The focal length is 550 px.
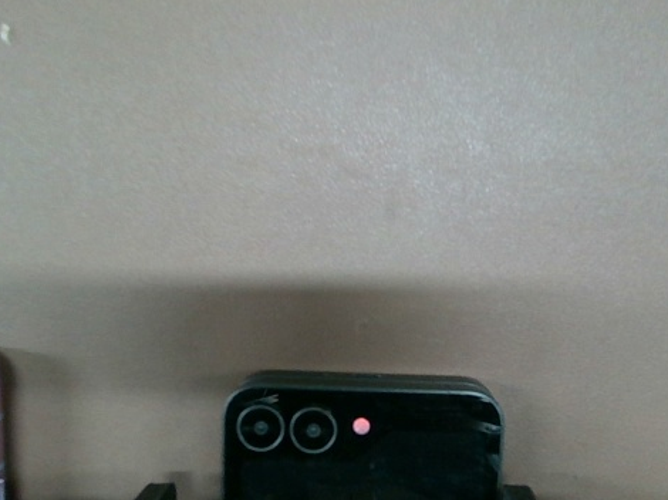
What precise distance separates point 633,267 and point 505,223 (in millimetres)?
37

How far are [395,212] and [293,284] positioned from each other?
33 millimetres

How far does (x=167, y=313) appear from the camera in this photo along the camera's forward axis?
151 mm

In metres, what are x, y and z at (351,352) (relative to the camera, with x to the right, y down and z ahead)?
(0.005, 0.028, 0.149)

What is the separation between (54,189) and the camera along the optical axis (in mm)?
152

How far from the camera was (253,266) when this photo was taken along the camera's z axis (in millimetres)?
149

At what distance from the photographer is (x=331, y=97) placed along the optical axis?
14.7 centimetres

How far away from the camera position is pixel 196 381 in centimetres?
15.1

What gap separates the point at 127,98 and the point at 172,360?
2.75 inches

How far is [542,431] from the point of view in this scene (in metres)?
0.146

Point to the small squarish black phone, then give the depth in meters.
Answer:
(363, 497), 0.135 meters

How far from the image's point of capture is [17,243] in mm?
152

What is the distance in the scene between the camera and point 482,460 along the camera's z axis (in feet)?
0.438

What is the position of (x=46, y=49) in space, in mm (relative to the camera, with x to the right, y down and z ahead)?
(-74, -51, 151)

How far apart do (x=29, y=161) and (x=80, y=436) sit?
0.247ft
